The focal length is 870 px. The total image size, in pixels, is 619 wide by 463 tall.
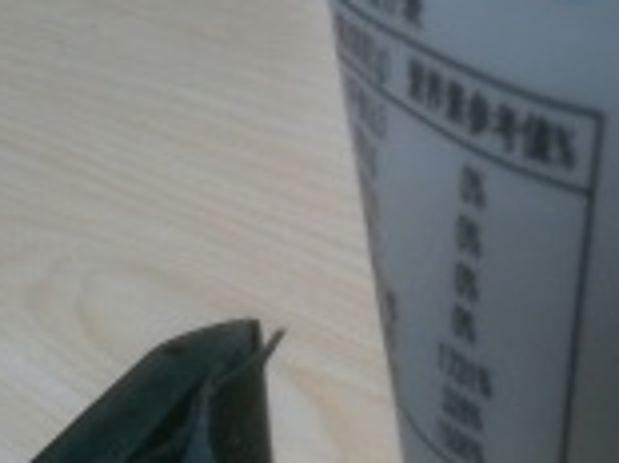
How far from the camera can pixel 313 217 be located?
11.10 inches

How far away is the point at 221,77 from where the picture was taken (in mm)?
397

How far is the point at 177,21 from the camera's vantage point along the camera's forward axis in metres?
0.465

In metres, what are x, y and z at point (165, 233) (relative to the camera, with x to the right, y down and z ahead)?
(-0.042, 0.001, 0.281)

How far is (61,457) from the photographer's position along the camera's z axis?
0.073m

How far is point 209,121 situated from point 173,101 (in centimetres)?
2.8

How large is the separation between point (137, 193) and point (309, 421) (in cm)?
13.3

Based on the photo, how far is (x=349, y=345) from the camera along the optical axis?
0.725 feet

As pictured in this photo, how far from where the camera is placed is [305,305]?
0.783 ft

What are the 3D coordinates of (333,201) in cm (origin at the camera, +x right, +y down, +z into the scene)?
(0.9, -1.0, 29.2)

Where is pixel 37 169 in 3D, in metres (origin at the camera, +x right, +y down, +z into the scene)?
(-0.090, -0.020, 0.328)

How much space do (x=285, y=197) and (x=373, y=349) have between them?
90 mm

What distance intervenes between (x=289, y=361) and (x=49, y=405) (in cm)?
5.5

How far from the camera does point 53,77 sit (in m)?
0.406

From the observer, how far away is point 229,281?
25.3cm

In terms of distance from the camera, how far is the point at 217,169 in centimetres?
31.8
